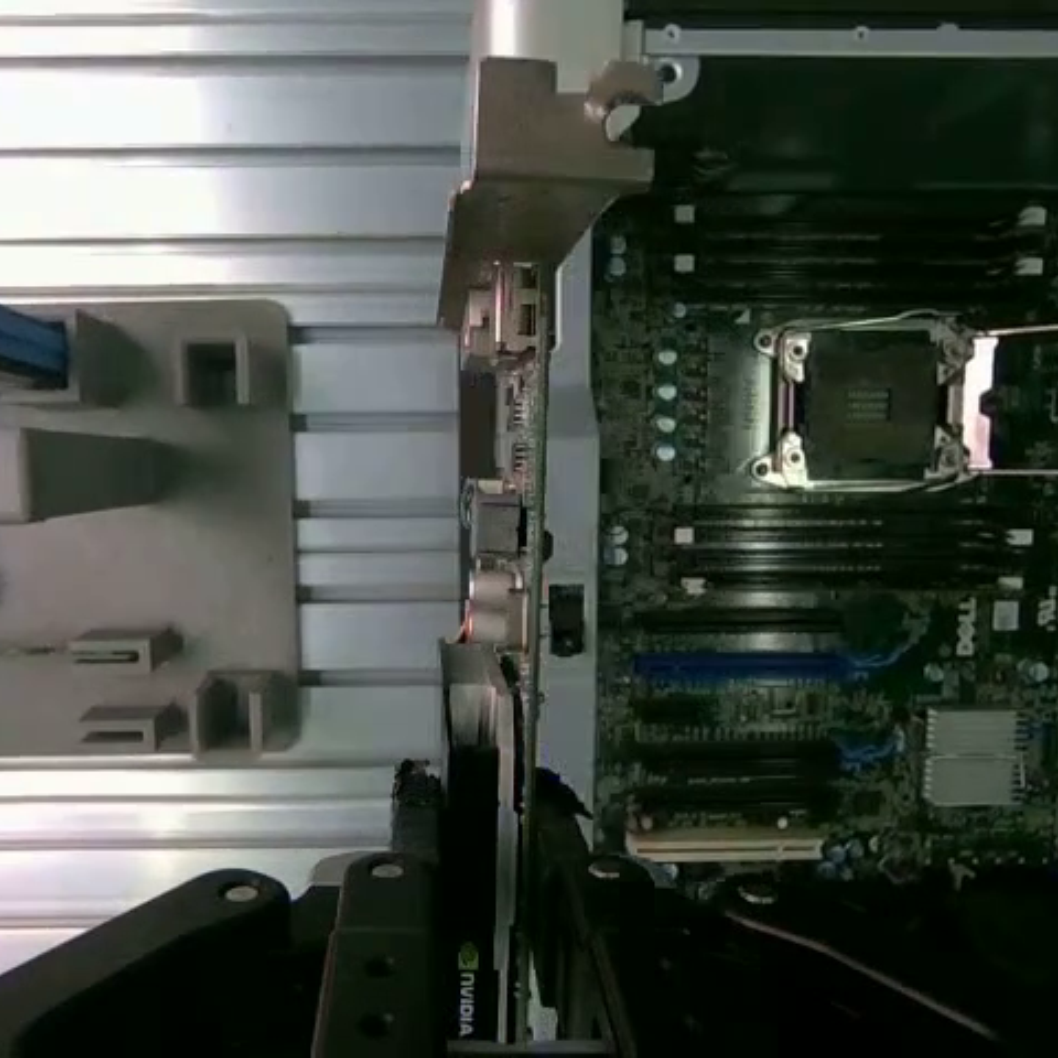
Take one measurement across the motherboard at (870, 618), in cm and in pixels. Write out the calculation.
Real size ≈ 30.4 cm
Opposite edges: (870, 197), (870, 871)
Size in pixels = 871 − 197 = 674 px
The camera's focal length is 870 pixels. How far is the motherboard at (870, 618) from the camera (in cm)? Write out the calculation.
Depth = focal length × real size ÷ size in pixels = 870 × 30.4 ÷ 674 = 39.2 cm
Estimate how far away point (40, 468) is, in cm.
26.3
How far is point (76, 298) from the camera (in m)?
0.394
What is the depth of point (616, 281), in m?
0.374
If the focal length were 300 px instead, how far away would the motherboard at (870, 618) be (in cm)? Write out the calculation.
Depth = focal length × real size ÷ size in pixels = 300 × 30.4 ÷ 674 = 13.5 cm
